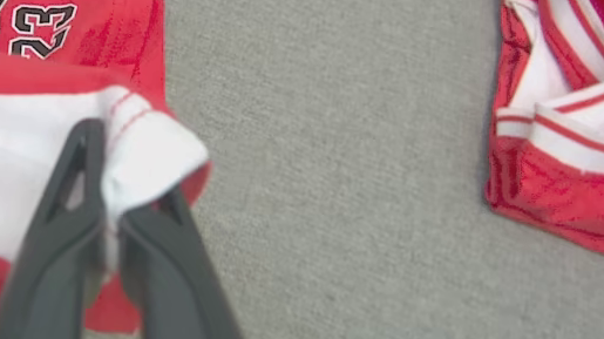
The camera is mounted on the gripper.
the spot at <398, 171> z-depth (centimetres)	28.4
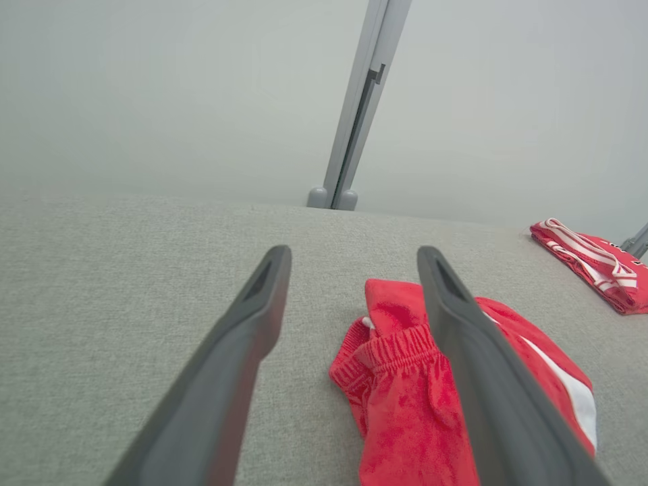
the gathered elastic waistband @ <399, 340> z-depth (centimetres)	18.7
